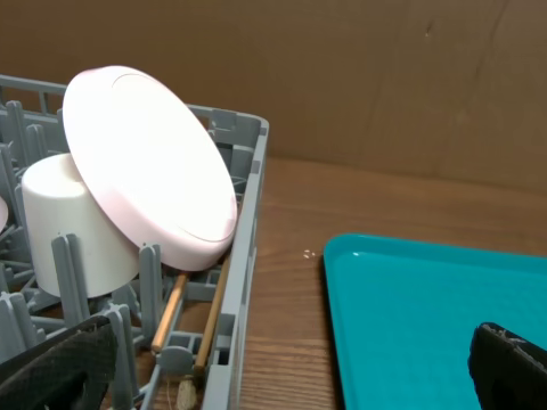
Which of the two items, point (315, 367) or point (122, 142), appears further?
point (315, 367)

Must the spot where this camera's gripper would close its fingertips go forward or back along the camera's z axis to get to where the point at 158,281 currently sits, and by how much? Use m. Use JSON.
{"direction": "forward", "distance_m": 0.148}

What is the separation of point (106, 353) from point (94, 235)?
16.7cm

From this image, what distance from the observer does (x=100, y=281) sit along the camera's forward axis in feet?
0.855

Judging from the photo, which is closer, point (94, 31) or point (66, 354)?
point (66, 354)

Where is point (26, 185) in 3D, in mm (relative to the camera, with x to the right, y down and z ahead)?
(-149, -12, 231)

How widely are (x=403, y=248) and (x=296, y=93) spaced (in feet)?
0.953

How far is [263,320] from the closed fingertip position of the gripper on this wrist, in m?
0.229

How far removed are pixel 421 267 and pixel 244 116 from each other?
269mm

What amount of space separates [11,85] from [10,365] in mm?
439

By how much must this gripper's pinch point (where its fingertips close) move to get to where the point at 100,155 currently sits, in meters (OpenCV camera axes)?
(-0.109, -0.064, 0.136)

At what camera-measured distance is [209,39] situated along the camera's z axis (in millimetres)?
529

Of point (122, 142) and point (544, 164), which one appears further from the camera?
point (544, 164)

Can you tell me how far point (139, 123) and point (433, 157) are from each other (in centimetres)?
50.4

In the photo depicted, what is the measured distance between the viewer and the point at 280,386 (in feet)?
0.868

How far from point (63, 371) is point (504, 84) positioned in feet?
2.165

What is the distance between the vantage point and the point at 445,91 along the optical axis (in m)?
0.559

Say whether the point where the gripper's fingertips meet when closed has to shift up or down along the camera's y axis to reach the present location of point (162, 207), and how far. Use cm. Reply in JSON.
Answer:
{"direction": "up", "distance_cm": 3.2}

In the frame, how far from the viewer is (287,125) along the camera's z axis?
0.593m

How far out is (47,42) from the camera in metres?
0.539

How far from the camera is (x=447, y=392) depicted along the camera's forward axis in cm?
27.2

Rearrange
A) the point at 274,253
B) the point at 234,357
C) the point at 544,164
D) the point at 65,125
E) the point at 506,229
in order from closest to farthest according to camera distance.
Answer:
the point at 234,357 → the point at 65,125 → the point at 274,253 → the point at 506,229 → the point at 544,164

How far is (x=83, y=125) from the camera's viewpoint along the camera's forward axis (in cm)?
23.3

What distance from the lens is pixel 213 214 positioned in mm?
312

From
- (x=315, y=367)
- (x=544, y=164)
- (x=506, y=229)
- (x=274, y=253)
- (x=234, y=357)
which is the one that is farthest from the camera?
(x=544, y=164)

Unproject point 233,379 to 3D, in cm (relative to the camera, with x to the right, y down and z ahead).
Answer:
(-1.7, 7.6, 16.2)

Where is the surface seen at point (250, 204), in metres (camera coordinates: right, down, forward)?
(-0.016, 0.000, 0.268)
